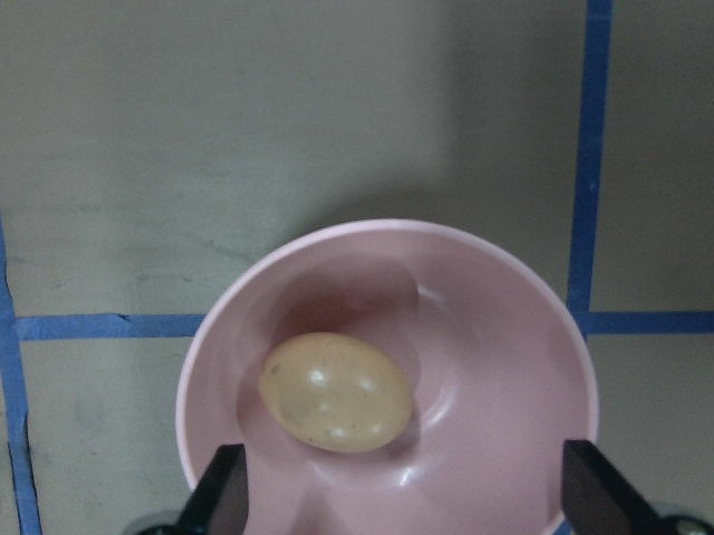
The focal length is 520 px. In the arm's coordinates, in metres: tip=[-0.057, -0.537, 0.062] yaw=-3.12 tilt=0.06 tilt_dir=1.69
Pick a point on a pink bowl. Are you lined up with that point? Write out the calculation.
Pink bowl: pixel (486, 344)
Spot straight below the gripper: (393, 414)
Error right in the image ≈ 0.038 m
Error up in the image ≈ 0.020 m
Image right, in the arm's axes = (cos(yaw), sin(yaw)) = (cos(-3.12), sin(-3.12)) = (-1.000, -0.022)
Image up, in the arm's axes = (-sin(yaw), cos(yaw)) = (0.022, -1.000)
Move = error right × image right + error up × image up = 0.038 × (-1.000, -0.022) + 0.020 × (0.022, -1.000) = (-0.038, -0.021) m
Goal = tip + move = (-0.057, -0.537) + (-0.038, -0.021) = (-0.095, -0.558) m
Length of the move = √((-0.038)² + (-0.021)²) = 0.043 m
Lined up (within 0.02 m)? 0.043 ≥ 0.02, so no
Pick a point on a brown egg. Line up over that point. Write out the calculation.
Brown egg: pixel (338, 395)
Spot straight below the gripper: (393, 414)
Error right in the image ≈ -0.020 m
Error up in the image ≈ 0.007 m
Image right, in the arm's axes = (cos(yaw), sin(yaw)) = (cos(-3.12), sin(-3.12)) = (-1.000, -0.022)
Image up, in the arm's axes = (-sin(yaw), cos(yaw)) = (0.022, -1.000)
Move = error right × image right + error up × image up = -0.020 × (-1.000, -0.022) + 0.007 × (0.022, -1.000) = (0.020, -0.007) m
Goal = tip + move = (-0.057, -0.537) + (0.020, -0.007) = (-0.037, -0.544) m
Length of the move = √(0.020² + (-0.007)²) = 0.021 m
Lined up to begin with (within 0.02 m)? 0.021 ≥ 0.02, so no
